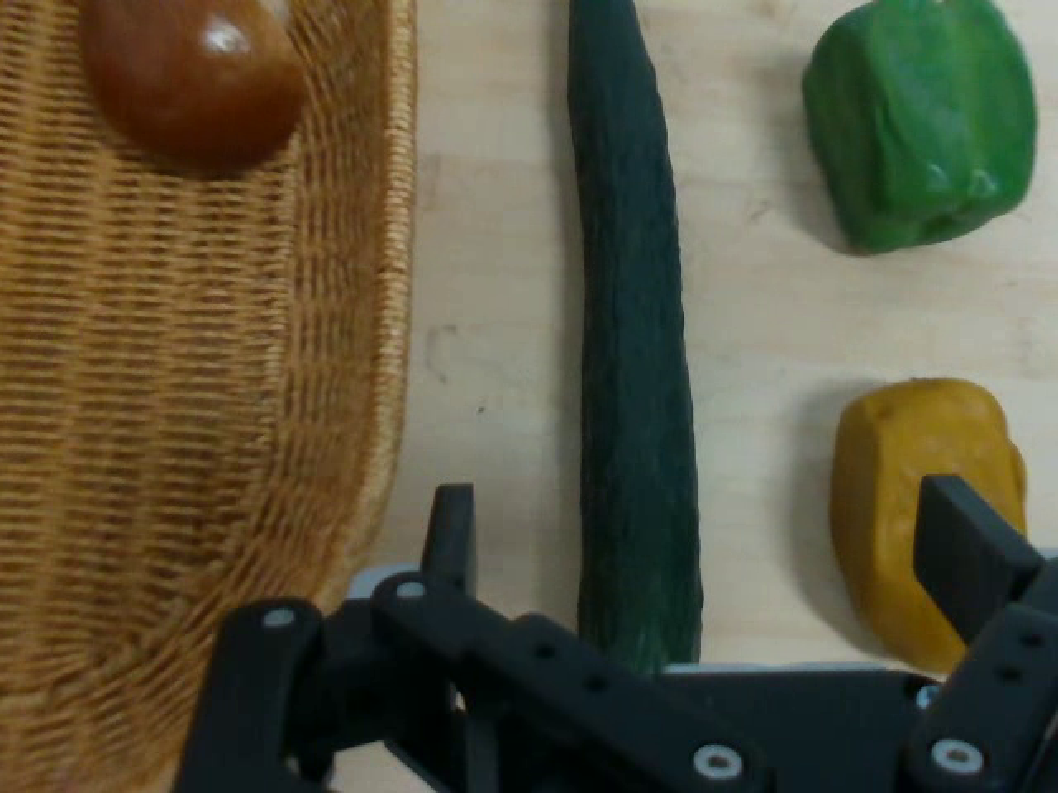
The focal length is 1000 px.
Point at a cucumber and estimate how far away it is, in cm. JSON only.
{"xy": [640, 574], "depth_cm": 30.4}
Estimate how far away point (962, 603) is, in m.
0.163
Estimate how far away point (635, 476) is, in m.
0.314
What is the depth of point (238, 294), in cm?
35.0
